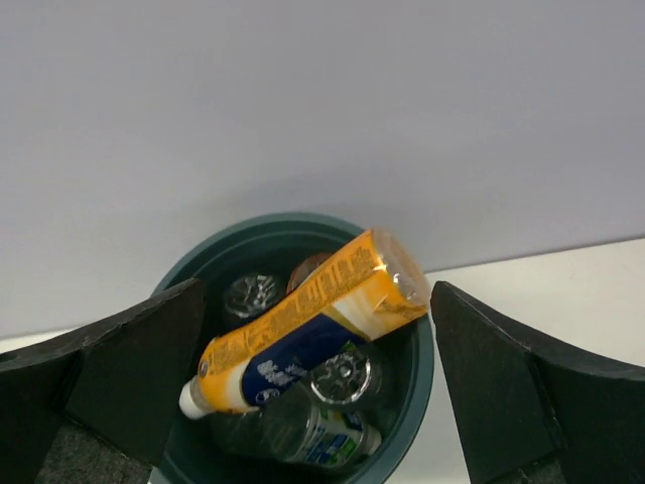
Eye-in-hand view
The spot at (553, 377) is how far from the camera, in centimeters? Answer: Approx. 6.6cm.
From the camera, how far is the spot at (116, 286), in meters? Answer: Approx. 0.512m.
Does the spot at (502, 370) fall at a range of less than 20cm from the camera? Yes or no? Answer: Yes.
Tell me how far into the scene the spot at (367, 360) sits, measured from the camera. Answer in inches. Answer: Approx. 12.3in.
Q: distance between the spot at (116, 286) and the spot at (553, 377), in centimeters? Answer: Approx. 54.9cm.
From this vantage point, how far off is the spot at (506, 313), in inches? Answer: Approx. 20.3in.
